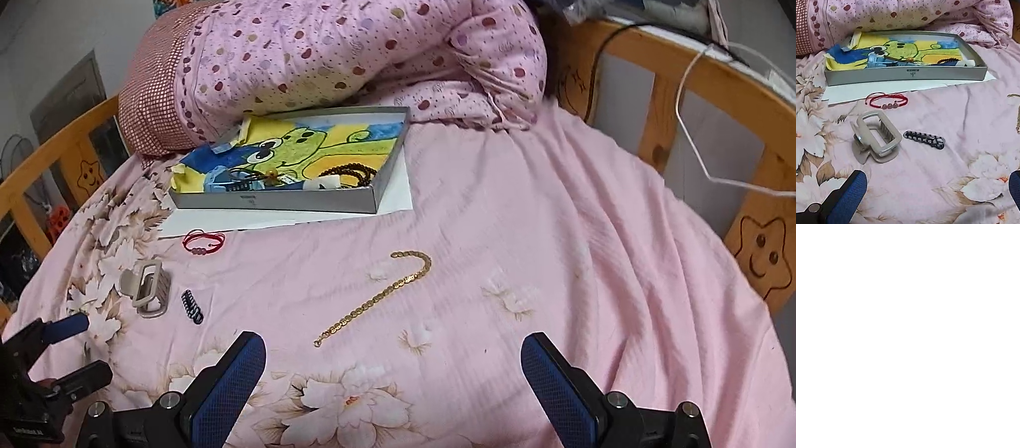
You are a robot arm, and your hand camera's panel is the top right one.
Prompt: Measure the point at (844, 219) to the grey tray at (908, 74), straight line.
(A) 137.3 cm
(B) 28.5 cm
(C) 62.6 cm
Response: (B)

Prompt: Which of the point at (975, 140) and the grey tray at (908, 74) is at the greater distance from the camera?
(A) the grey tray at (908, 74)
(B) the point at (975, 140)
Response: (A)

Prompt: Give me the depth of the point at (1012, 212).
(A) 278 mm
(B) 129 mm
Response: (B)

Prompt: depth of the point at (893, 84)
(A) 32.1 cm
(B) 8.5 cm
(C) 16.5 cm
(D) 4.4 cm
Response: (A)

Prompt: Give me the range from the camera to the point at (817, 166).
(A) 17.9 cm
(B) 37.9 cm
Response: (A)

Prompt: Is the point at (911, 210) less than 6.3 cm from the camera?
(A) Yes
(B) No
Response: (B)

